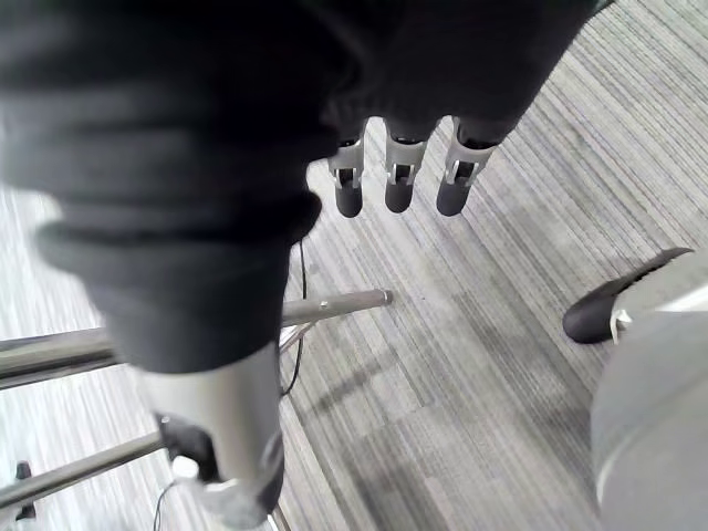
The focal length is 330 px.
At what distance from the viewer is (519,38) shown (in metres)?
0.061

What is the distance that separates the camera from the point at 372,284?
71.8 cm

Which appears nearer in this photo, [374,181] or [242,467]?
[242,467]

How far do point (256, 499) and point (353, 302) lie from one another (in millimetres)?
481

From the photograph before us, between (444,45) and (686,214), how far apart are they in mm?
612

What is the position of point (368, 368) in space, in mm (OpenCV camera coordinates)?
(55, 198, 737)

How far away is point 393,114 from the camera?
8.0cm

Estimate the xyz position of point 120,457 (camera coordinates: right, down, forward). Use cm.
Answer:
(-37.1, 29.6, 55.5)

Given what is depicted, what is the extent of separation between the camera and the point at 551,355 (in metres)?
0.553

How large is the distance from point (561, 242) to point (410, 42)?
586 mm

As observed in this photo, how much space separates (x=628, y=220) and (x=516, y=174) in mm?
175

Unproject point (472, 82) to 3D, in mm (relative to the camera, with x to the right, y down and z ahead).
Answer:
(27, -41, 70)

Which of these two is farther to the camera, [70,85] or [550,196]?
[550,196]

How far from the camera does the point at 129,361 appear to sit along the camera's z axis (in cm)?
6.8

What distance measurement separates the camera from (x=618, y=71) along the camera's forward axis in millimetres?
488

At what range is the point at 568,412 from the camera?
0.544 meters

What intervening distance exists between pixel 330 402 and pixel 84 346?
60.5 cm

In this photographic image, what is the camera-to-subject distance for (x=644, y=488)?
0.566ft

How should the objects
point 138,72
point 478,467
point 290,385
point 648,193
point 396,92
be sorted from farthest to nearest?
point 290,385, point 478,467, point 648,193, point 396,92, point 138,72

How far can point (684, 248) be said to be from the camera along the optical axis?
45.8 cm

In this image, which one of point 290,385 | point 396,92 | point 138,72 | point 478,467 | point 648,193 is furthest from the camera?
point 290,385

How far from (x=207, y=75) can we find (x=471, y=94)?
0.190 feet
